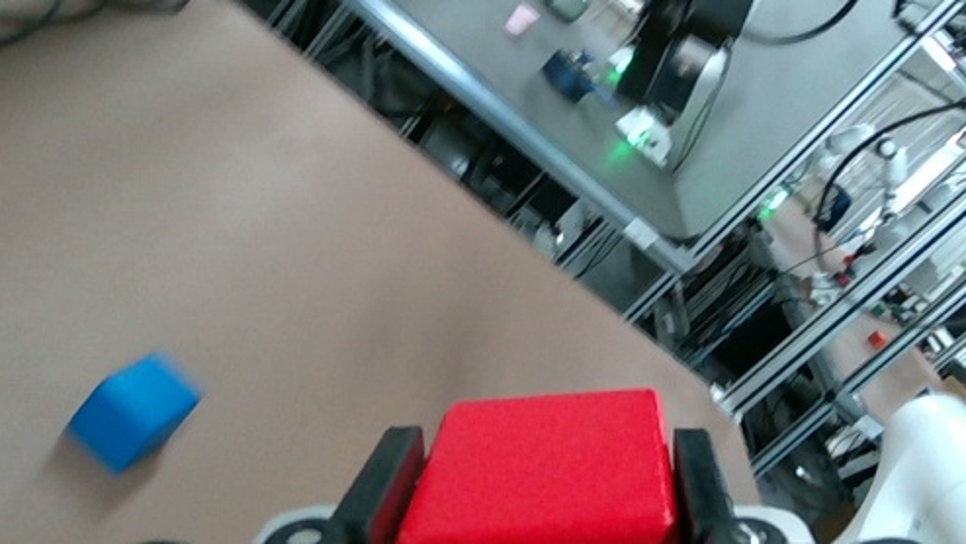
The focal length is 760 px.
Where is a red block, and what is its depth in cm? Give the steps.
Position in the image: (536, 498)
Opposite edges: (405, 515), (677, 515)
Size in pixels = 677 − 405 = 272 px
Physical size ≈ 4.7 cm
Depth = focal length × physical size ÷ size in pixels = 760 × 4.7 ÷ 272 = 13.1 cm
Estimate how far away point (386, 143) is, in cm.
121.7
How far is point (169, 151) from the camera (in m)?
0.811
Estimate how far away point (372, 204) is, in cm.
104.1
